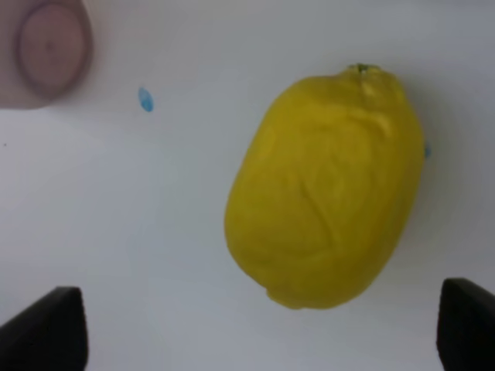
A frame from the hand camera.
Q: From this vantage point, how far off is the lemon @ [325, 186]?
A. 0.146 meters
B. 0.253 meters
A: A. 0.146 meters
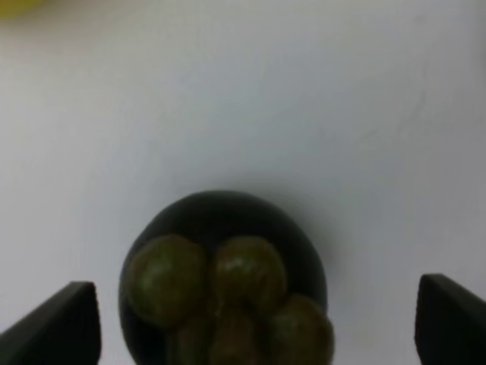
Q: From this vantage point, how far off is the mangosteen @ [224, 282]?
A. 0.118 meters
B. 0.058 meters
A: A. 0.118 meters
